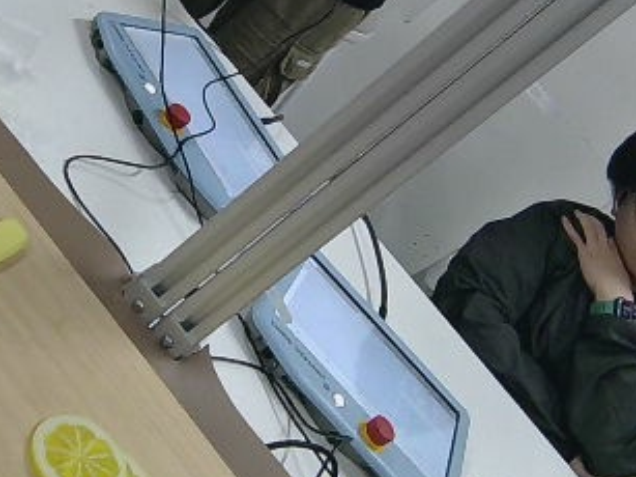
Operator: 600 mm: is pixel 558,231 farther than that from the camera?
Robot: Yes
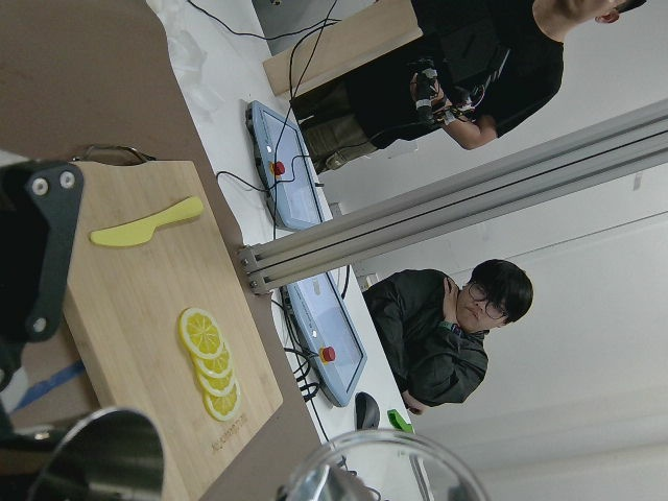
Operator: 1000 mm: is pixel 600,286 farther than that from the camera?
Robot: Yes
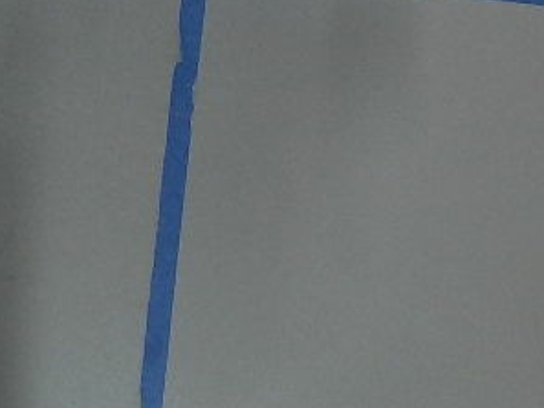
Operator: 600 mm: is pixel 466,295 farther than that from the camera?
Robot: No
